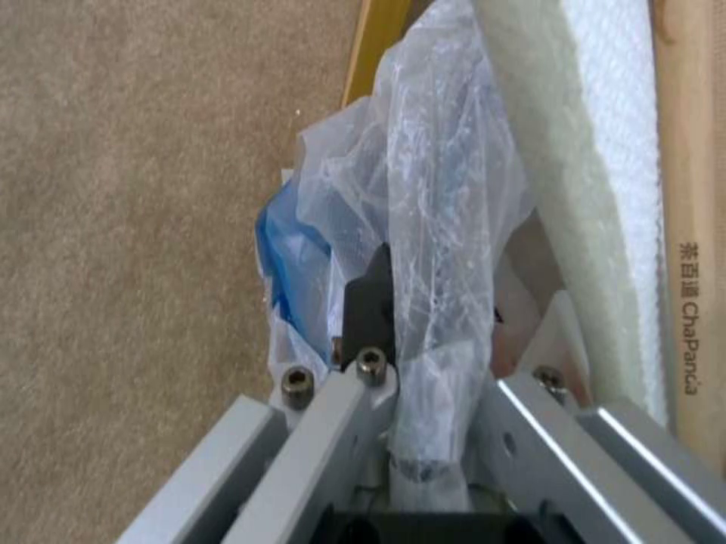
depth of the surface at (644, 331)
Use a full sentence. The camera sees the surface at (644, 331) at a depth of 0.095 m.
Ranking the surface at (600, 507) and the surface at (696, 274) by distance from the camera, which comes out farther? Use a full sentence. Comparing the surface at (696, 274) and the surface at (600, 507), the more distant object is the surface at (696, 274).
Need the closer of the surface at (183, 154) and the surface at (553, 352) to the camera. Use a full sentence. The nearer to the camera, of the surface at (183, 154) and the surface at (553, 352), is the surface at (553, 352).
I need to know: is the surface at (203, 97) over 1 m from the camera? no
